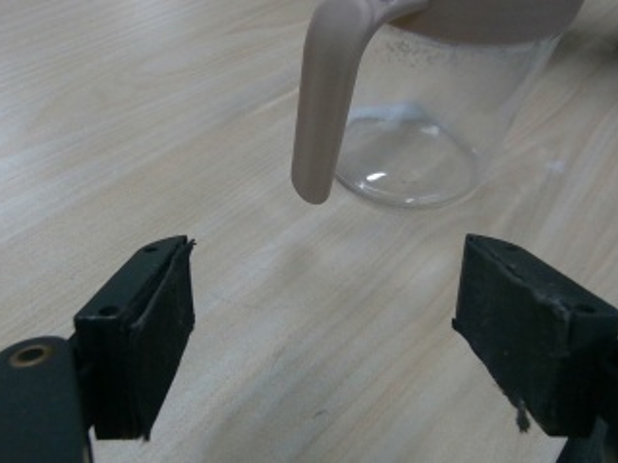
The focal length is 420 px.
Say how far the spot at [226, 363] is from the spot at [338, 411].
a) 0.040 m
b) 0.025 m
a
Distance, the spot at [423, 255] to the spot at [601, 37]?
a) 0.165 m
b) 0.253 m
b
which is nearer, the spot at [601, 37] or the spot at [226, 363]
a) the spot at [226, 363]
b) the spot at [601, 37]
a
